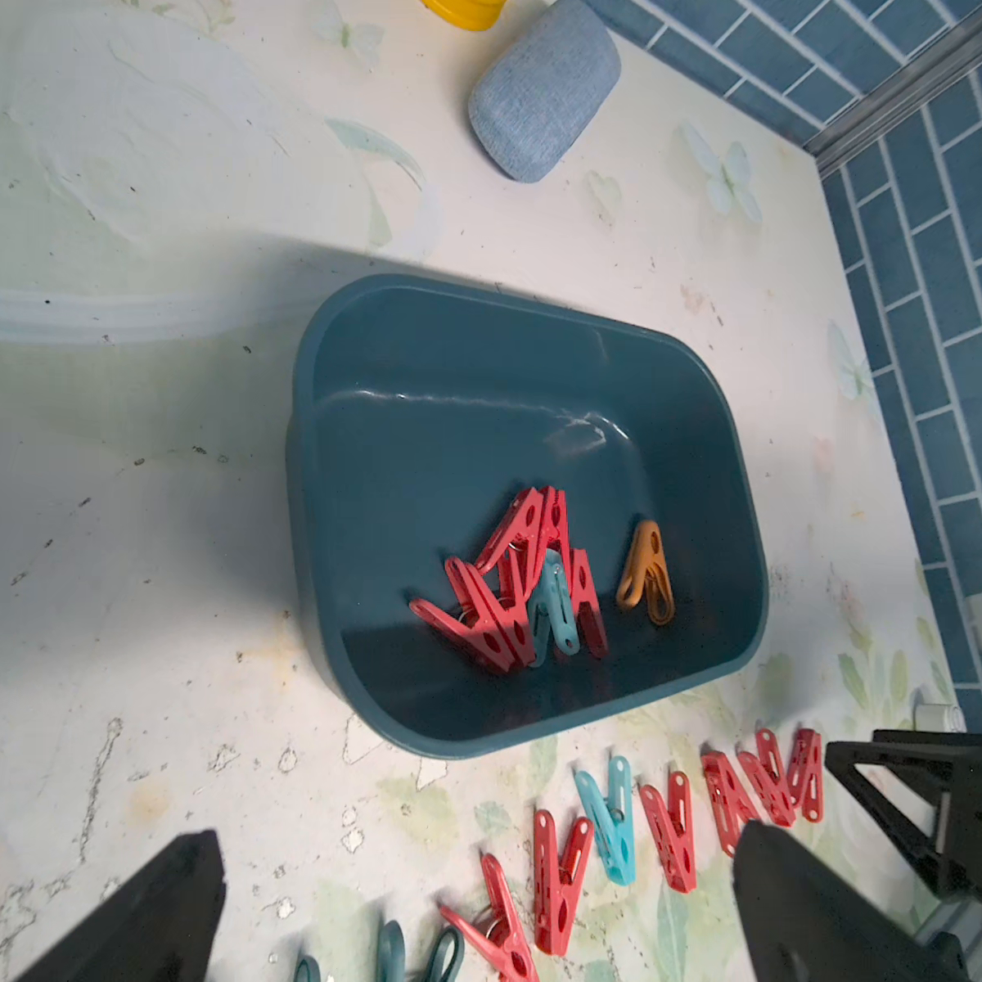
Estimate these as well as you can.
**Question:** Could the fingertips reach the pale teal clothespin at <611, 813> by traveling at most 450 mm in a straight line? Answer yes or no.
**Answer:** yes

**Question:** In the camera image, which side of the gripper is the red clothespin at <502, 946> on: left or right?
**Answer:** right

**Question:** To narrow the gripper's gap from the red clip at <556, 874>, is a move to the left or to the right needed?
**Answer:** right

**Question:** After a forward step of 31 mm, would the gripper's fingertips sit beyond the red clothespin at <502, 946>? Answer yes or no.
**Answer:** no

